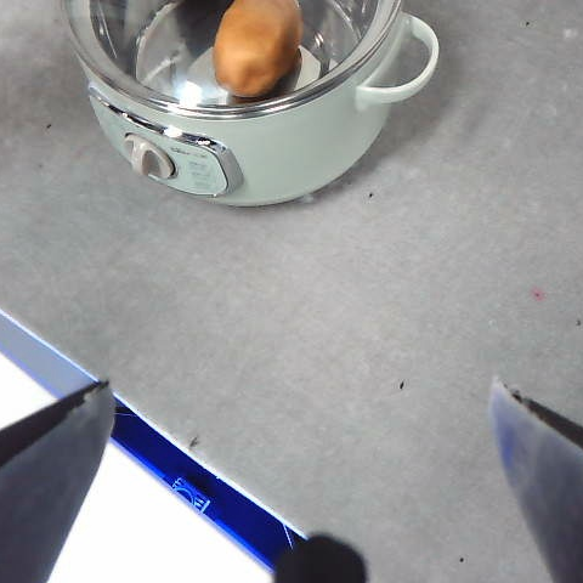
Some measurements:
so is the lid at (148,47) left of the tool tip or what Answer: Yes.
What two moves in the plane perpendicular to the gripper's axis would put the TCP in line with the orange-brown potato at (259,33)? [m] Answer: It's 0.04 metres left and 0.10 metres up.
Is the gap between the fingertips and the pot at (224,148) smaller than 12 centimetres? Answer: No.
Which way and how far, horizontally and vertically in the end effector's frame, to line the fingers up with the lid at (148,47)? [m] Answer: It's 0.14 metres left and 0.09 metres up.
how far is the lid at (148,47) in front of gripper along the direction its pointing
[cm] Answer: Roughly 39 centimetres.
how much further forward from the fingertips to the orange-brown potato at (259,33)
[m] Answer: I'd say 0.32 metres.
